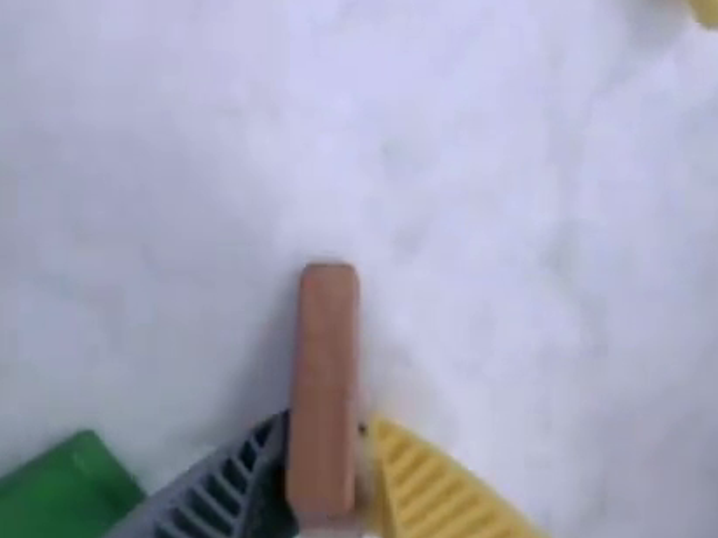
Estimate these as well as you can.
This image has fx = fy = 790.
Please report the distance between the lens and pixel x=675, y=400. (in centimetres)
12.2
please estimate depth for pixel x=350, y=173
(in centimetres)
11.2
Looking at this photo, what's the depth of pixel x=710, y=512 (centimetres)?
12.8
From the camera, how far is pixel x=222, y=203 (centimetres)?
11.2
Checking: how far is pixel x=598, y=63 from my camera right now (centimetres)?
10.8
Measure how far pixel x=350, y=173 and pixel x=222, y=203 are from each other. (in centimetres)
1.9
